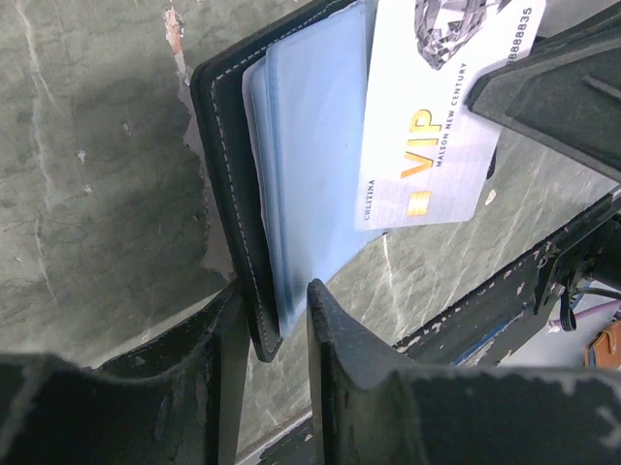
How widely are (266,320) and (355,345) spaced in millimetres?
54

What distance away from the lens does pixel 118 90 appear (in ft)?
0.34

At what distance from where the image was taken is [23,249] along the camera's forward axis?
0.346ft

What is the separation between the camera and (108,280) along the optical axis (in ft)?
0.41

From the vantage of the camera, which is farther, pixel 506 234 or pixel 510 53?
pixel 506 234

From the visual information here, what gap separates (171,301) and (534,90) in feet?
0.47

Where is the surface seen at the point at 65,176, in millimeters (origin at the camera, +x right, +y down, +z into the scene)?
(-63, -14, 105)

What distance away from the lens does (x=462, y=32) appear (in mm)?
136

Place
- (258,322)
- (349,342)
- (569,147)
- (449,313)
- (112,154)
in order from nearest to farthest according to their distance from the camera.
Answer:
(349,342) < (112,154) < (258,322) < (569,147) < (449,313)

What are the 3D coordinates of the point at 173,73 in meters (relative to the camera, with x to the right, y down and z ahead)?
(-0.037, -0.043, 0.111)

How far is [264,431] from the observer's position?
0.683 ft

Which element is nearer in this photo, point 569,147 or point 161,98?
point 161,98

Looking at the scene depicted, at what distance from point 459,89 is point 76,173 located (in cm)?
12.4

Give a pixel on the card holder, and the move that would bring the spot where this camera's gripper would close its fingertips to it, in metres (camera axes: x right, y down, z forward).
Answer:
(312, 174), offset (0.012, -0.036, -0.021)

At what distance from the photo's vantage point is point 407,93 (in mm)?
142

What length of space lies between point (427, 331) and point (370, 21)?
0.668 ft

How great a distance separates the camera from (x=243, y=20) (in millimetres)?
118

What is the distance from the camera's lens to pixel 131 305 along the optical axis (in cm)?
13.2
